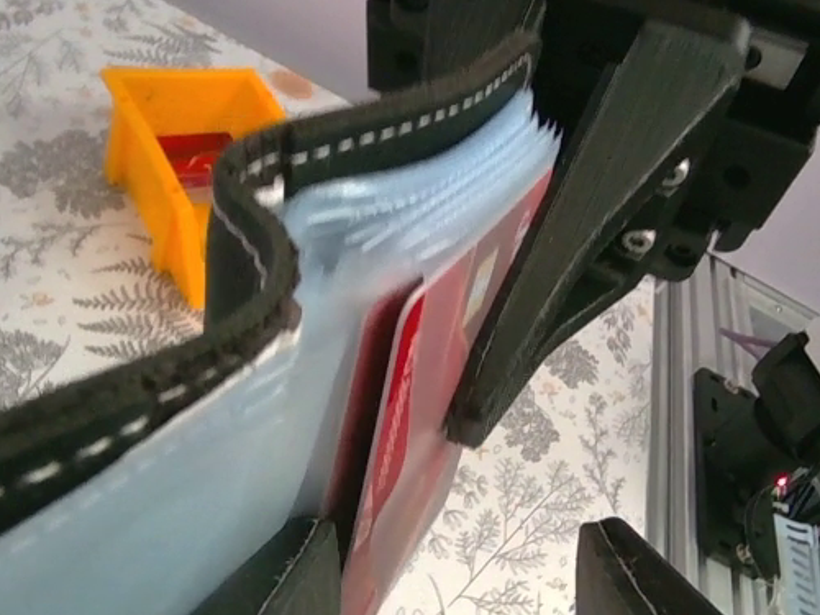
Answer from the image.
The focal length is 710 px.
The horizontal and vertical correction to target the card holder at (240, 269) is two centimetres to the left and five centimetres up.
The horizontal and vertical correction to target the red credit card is one centimetre to the left and three centimetres up.
Measured at the fingertips, my distance to the bin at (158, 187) is forty-four centimetres.
